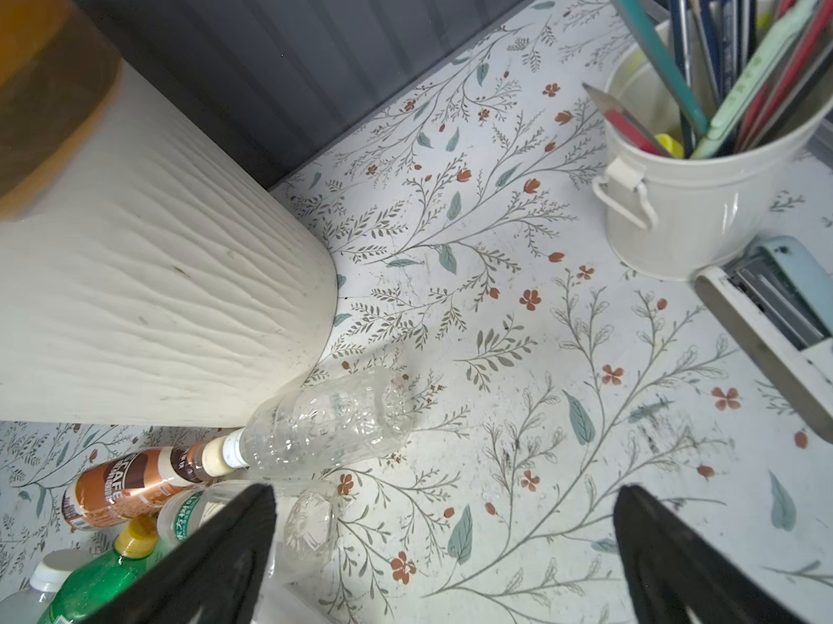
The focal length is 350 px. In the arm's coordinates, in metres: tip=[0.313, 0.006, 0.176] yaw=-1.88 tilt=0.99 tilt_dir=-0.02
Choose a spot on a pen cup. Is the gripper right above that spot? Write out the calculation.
Pen cup: at (709, 206)
Where the gripper would land: (541, 495)
Offset right in the picture ≈ 0.112 m
Offset up in the picture ≈ 0.121 m
Picture right, in the arm's axes = (cos(yaw), sin(yaw)) = (cos(-1.88), sin(-1.88)) = (-0.304, -0.953)
Picture up, in the arm's axes = (-sin(yaw), cos(yaw)) = (0.953, -0.304)
Move = offset right × picture right + offset up × picture up = 0.112 × (-0.304, -0.953) + 0.121 × (0.953, -0.304) = (0.081, -0.144) m
Goal = tip + move = (0.313, 0.006) + (0.081, -0.144) = (0.394, -0.138) m
Length of the move = √(0.081² + (-0.144)²) = 0.165 m
Lined up (within 0.02 m)? 0.165 ≥ 0.02, so no
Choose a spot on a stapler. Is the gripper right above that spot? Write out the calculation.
Stapler: at (808, 334)
Where the gripper would land: (541, 495)
Offset right in the picture ≈ 0.153 m
Offset up in the picture ≈ 0.072 m
Picture right, in the arm's axes = (cos(yaw), sin(yaw)) = (cos(-1.88), sin(-1.88)) = (-0.304, -0.953)
Picture up, in the arm's axes = (-sin(yaw), cos(yaw)) = (0.953, -0.304)
Move = offset right × picture right + offset up × picture up = 0.153 × (-0.304, -0.953) + 0.072 × (0.953, -0.304) = (0.022, -0.168) m
Goal = tip + move = (0.313, 0.006) + (0.022, -0.168) = (0.335, -0.162) m
Length of the move = √(0.022² + (-0.168)²) = 0.169 m
Lined up (within 0.02 m)? 0.169 ≥ 0.02, so no
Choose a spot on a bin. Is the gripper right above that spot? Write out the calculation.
Bin: at (126, 302)
Where the gripper would land: (541, 495)
Offset right in the picture ≈ -0.197 m
Offset up in the picture ≈ 0.095 m
Picture right, in the arm's axes = (cos(yaw), sin(yaw)) = (cos(-1.88), sin(-1.88)) = (-0.304, -0.953)
Picture up, in the arm's axes = (-sin(yaw), cos(yaw)) = (0.953, -0.304)
Move = offset right × picture right + offset up × picture up = -0.197 × (-0.304, -0.953) + 0.095 × (0.953, -0.304) = (0.150, 0.159) m
Goal = tip + move = (0.313, 0.006) + (0.150, 0.159) = (0.463, 0.165) m
Length of the move = √(0.150² + 0.159²) = 0.219 m
Lined up (within 0.02 m)? 0.219 ≥ 0.02, so no
